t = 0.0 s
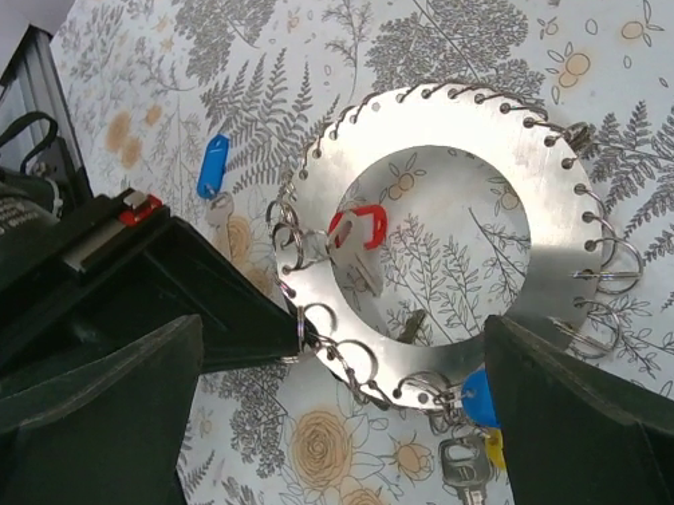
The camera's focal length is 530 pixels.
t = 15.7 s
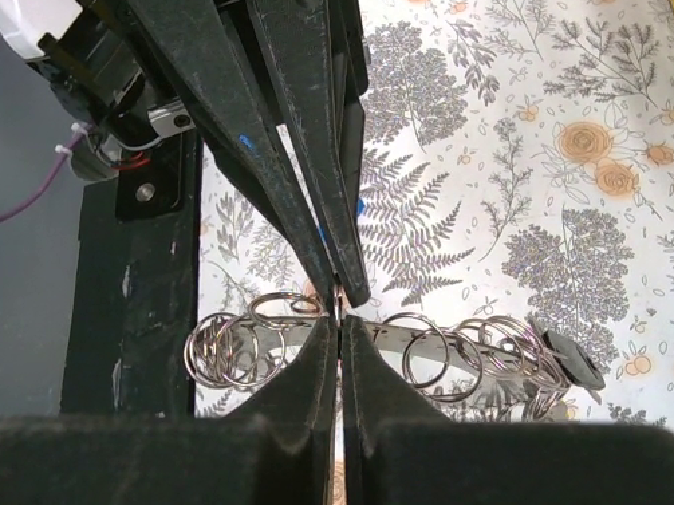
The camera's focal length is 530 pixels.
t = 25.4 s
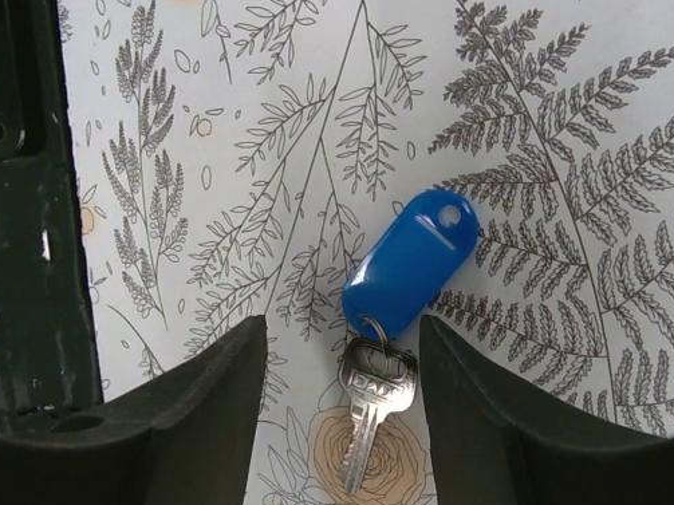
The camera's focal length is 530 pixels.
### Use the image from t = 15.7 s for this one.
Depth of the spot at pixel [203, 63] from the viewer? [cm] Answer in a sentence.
The camera is separated from the spot at pixel [203, 63] by 12.5 cm.

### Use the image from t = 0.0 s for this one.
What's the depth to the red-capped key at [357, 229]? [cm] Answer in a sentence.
The red-capped key at [357, 229] appears at a camera distance of 27.3 cm.

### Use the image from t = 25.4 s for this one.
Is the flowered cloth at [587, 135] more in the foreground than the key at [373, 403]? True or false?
True

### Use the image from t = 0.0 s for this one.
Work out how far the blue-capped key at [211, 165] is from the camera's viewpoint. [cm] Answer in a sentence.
Looking through the camera, the blue-capped key at [211, 165] is about 37.8 cm away.

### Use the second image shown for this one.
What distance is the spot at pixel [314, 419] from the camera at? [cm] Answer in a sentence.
By my estimate, the spot at pixel [314, 419] is 7.7 cm from the camera.

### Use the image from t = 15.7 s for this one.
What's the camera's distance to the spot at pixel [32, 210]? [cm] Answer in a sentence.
The camera is separated from the spot at pixel [32, 210] by 55.0 cm.

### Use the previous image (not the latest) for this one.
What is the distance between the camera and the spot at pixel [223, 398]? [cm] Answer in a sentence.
From the lens, the spot at pixel [223, 398] is about 40.8 cm away.

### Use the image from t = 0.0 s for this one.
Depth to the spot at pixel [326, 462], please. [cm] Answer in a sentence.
From the lens, the spot at pixel [326, 462] is about 26.7 cm away.

